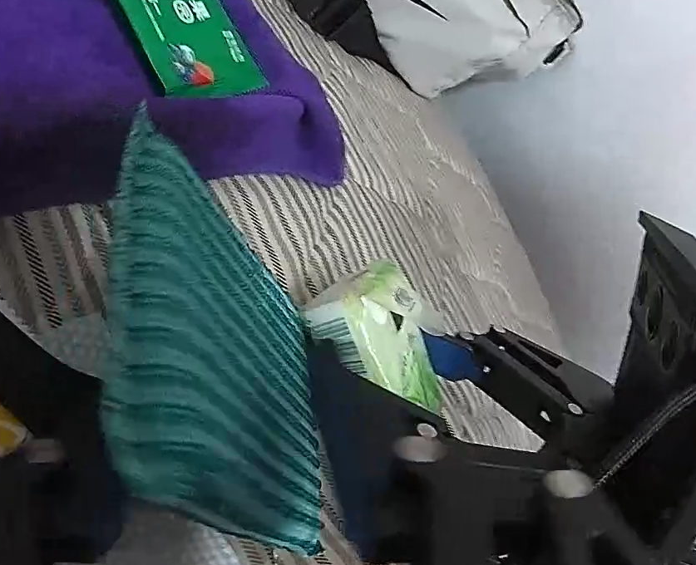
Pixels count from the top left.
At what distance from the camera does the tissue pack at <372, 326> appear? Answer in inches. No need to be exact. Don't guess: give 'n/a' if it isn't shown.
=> 7
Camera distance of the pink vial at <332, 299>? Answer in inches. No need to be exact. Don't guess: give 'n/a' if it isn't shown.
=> n/a
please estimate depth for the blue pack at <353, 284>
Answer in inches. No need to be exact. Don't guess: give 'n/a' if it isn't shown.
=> n/a
